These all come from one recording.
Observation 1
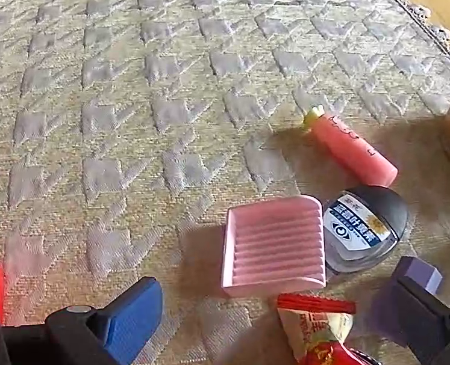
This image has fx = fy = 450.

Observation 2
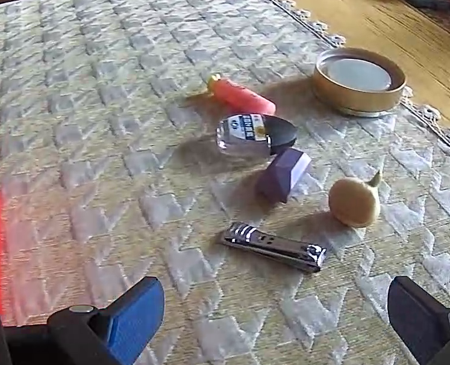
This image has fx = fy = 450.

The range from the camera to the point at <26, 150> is 30.0 centimetres.
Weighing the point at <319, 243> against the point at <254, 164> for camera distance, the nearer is the point at <319, 243>.
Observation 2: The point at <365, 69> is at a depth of 35.0 centimetres.
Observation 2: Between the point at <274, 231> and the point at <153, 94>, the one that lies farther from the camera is the point at <153, 94>.
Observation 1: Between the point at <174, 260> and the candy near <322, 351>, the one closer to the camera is the candy near <322, 351>.
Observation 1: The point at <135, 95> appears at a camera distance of 26.9 centimetres.
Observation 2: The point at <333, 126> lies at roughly 32.5 centimetres from the camera.
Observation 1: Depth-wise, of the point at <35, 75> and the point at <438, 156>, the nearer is the point at <438, 156>.
